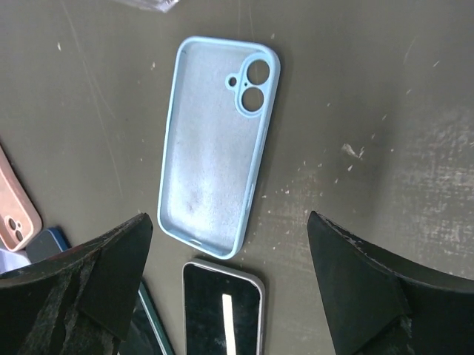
Gust hitting the pink phone case located at [20, 221] on its outward-facing side: would it move left or right in the photo?
A. right
B. left
Answer: A
Where should a text box go to avoid covering the pink phone case located at [20, 221], right or left?
A. right
B. left
Answer: A
